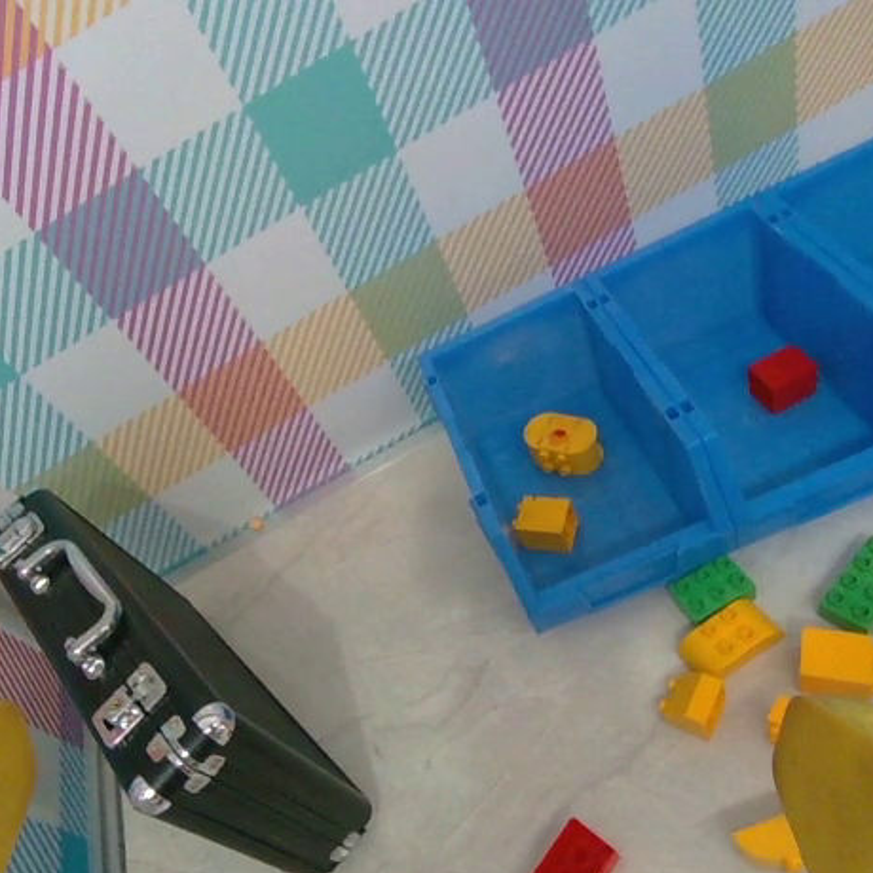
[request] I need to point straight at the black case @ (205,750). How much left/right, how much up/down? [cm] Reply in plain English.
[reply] Needs 9.5 cm left and 22.3 cm down to point at the black case.
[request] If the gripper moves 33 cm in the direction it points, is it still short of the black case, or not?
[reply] No.
